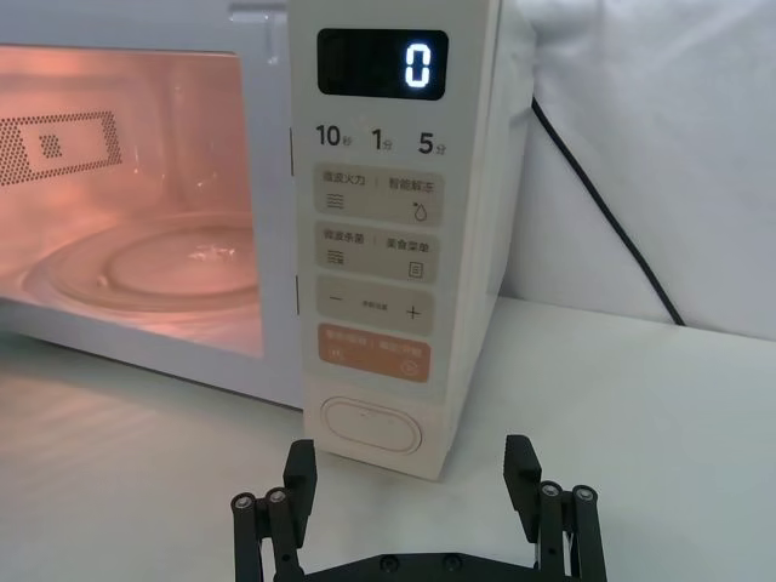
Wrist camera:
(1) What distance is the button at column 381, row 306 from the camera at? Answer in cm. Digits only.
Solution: 22.7
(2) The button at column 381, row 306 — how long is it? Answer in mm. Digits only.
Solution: 58
